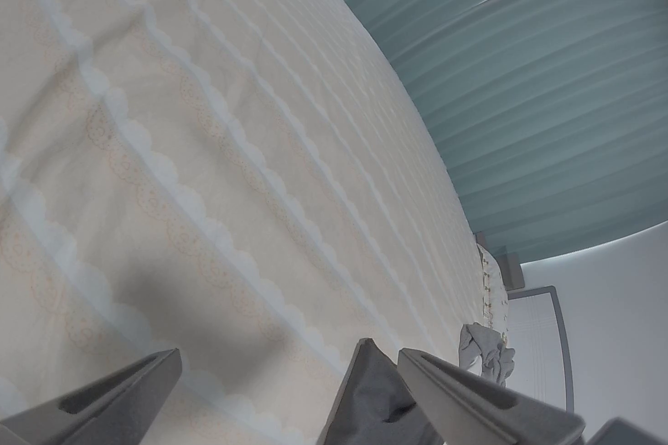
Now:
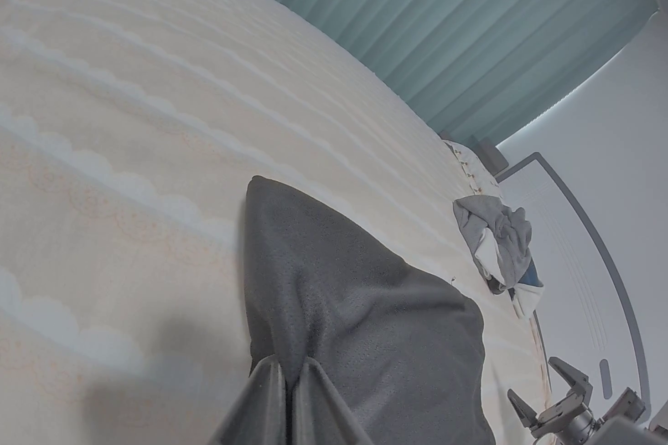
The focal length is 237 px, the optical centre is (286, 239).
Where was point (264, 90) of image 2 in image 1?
[382, 230]
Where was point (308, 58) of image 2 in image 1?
[409, 166]
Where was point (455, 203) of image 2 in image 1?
[465, 327]
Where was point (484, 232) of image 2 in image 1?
[476, 358]
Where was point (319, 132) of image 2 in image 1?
[403, 273]
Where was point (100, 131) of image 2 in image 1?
[298, 284]
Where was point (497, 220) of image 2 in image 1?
[490, 353]
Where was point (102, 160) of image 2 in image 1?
[299, 313]
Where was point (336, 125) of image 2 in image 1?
[413, 262]
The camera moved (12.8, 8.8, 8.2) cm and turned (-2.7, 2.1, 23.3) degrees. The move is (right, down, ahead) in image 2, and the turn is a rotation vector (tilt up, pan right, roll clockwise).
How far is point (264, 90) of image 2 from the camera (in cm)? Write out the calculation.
Same point in image 1: (382, 230)
Lens distortion: too large to triangulate
Depth ≈ 23.6 cm
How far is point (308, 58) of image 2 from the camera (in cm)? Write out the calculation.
Same point in image 1: (409, 166)
Lens distortion: too large to triangulate
Depth ≈ 41.3 cm
